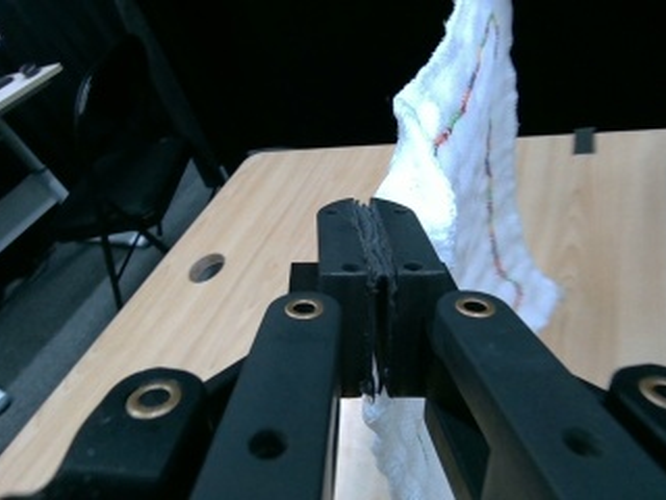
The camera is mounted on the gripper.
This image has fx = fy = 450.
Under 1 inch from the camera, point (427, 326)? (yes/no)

no

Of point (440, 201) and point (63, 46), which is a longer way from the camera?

point (63, 46)

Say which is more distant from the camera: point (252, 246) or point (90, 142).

point (90, 142)

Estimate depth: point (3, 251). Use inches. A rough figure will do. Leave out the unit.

77

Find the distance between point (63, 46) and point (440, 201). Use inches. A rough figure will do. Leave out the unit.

91

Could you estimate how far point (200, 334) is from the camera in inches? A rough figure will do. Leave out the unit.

19

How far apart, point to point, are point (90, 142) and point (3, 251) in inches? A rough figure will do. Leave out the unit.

46

